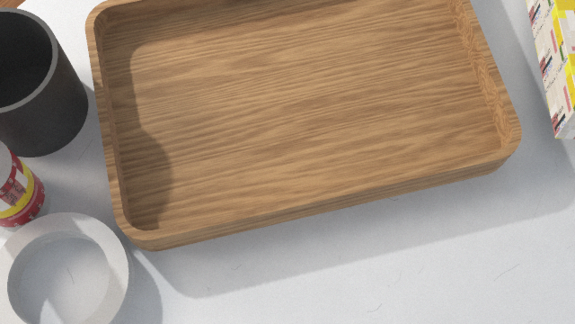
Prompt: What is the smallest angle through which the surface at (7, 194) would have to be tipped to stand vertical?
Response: 0 degrees.

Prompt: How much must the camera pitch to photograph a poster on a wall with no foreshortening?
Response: 69 degrees.

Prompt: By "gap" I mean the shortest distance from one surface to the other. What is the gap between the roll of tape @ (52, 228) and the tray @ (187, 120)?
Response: 0.6 centimetres.

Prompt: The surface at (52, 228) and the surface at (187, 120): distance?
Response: 13.9 centimetres.

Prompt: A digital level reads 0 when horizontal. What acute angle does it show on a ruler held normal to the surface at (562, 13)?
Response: 81 degrees.

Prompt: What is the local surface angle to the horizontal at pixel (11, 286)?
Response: 89 degrees.

